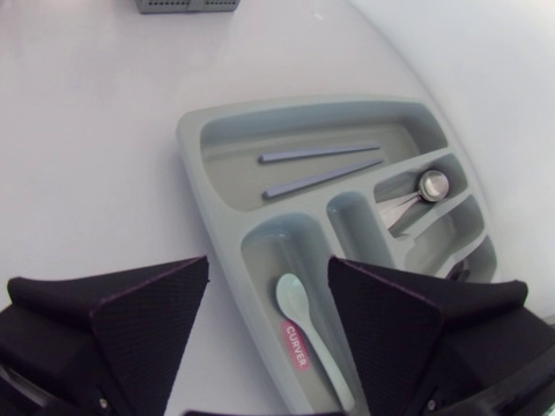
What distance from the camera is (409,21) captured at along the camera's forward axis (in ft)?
1.628

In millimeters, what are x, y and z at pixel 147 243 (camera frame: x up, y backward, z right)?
(-24, -159, -86)

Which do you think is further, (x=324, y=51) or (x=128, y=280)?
(x=324, y=51)

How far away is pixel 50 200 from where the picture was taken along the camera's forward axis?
0.132 meters

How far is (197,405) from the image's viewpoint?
13.2 centimetres

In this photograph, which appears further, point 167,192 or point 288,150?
point 288,150

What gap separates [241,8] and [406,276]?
0.414 meters

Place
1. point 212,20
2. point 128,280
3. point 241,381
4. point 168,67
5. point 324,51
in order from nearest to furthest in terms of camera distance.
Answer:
point 128,280
point 241,381
point 168,67
point 212,20
point 324,51

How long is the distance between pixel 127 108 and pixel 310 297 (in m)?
0.211

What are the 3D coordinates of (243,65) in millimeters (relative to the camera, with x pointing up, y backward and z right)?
(159, -261, -38)

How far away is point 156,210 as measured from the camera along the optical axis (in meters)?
0.169

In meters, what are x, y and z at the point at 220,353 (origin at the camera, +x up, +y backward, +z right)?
(-0.098, -0.154, -0.037)

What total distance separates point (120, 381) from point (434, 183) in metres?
0.376

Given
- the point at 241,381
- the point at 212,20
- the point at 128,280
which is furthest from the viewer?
the point at 212,20

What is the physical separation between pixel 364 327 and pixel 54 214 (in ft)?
0.629

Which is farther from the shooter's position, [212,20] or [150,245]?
[212,20]

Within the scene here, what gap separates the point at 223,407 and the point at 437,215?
0.985 feet

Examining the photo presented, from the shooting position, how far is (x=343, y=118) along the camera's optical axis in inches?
10.51

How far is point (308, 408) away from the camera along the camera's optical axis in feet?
0.432

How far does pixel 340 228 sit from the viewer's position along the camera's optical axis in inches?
8.50

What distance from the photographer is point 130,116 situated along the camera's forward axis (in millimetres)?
182

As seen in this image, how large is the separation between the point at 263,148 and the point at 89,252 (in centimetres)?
16.3

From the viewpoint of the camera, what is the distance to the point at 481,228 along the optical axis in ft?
0.944
